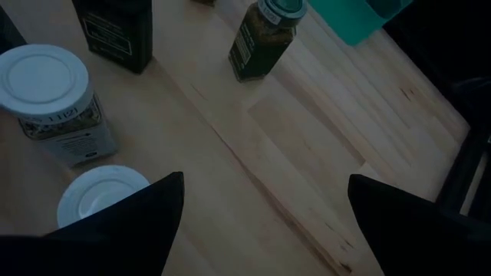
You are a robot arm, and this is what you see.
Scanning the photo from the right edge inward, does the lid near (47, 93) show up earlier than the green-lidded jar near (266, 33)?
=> no
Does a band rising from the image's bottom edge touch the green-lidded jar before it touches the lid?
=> no
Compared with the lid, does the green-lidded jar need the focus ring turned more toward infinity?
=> yes
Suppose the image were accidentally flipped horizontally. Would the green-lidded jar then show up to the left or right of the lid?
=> left
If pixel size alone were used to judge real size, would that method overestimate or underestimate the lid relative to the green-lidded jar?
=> overestimate
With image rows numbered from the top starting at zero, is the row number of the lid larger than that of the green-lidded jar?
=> yes
